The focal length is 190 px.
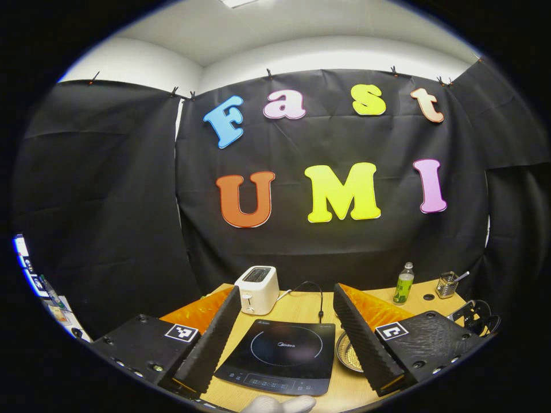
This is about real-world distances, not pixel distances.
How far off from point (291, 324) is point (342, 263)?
42.3 cm

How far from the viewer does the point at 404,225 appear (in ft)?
2.241

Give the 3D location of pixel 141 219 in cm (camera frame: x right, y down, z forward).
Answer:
(-66.1, 6.7, 72.2)

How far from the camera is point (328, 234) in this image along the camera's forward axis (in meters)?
0.778

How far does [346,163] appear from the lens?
0.759 metres

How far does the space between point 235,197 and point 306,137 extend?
0.471 metres

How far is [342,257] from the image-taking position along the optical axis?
76.0cm

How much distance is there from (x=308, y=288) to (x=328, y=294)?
118mm

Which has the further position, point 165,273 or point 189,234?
point 189,234

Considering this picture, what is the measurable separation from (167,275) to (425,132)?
159.0 centimetres

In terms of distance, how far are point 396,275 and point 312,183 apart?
0.659 metres

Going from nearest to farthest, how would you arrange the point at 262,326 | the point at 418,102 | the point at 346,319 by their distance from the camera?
the point at 346,319, the point at 262,326, the point at 418,102

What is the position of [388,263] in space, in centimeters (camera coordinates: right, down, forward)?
(52.6, 30.6, 70.6)

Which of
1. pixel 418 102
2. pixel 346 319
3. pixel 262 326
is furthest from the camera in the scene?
pixel 418 102

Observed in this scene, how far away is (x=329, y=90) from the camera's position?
759 millimetres

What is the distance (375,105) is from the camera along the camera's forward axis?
2.324ft

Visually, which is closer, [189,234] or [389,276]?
[389,276]

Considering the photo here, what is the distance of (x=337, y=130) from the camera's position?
0.762m

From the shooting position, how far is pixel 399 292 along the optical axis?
45.6 cm

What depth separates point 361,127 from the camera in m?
0.732

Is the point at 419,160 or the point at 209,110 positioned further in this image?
the point at 209,110

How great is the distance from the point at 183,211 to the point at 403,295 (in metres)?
1.129

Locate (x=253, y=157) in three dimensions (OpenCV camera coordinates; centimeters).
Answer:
(-10.7, -27.0, 85.8)
